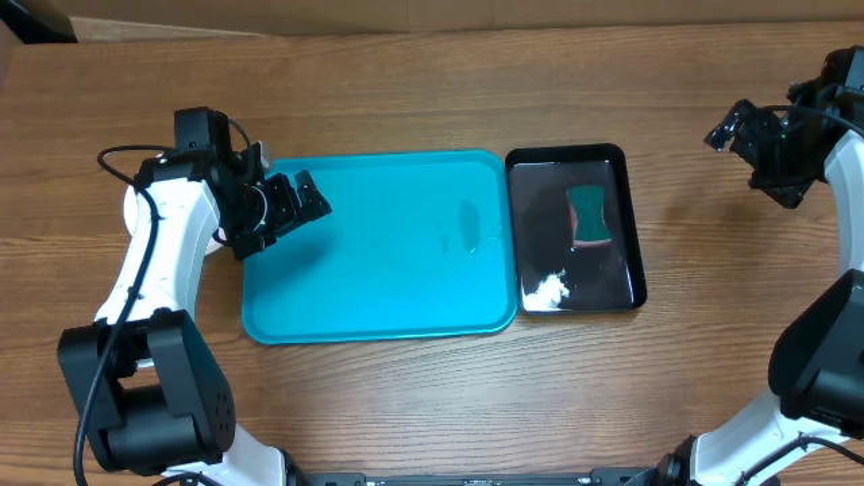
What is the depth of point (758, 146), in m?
0.742
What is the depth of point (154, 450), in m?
0.461
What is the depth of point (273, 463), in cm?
66.8
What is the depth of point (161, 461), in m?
0.470
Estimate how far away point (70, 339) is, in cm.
44.2
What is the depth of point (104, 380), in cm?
44.2
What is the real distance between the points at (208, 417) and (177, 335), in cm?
6.9
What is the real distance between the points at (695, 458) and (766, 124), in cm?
40.0
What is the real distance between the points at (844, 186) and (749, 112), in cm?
23.9
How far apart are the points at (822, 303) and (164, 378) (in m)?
0.501
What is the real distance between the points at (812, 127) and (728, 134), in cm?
15.5
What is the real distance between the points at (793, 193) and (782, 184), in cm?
1.8
